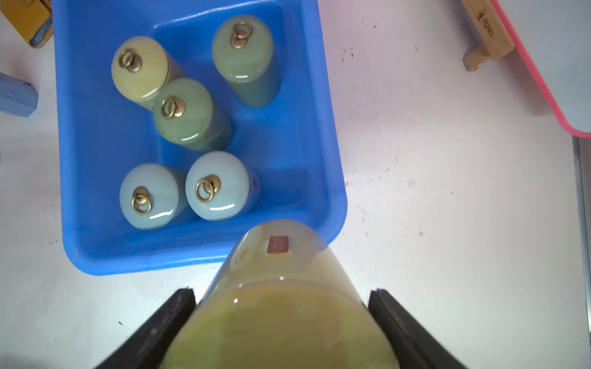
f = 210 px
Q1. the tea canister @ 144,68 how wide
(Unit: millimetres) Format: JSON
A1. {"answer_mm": 80}

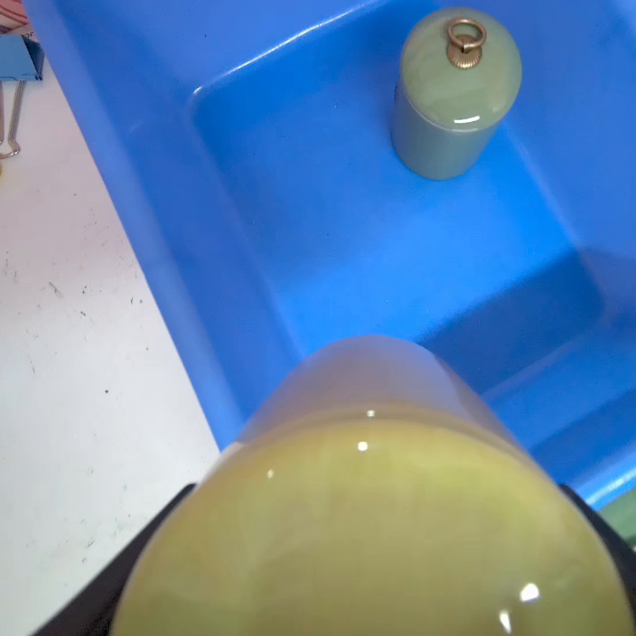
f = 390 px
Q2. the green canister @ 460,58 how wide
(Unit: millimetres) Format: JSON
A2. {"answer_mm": 75}

